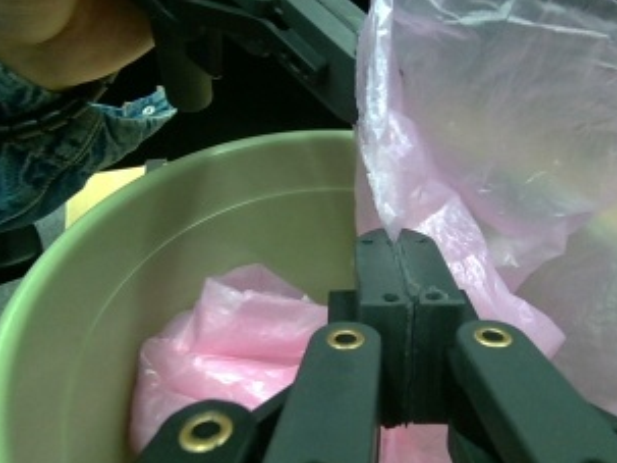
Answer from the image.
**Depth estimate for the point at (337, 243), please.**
25.2 cm.

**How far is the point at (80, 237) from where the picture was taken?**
16.5 cm.

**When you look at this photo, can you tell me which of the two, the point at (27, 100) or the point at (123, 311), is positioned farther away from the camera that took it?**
The point at (27, 100).

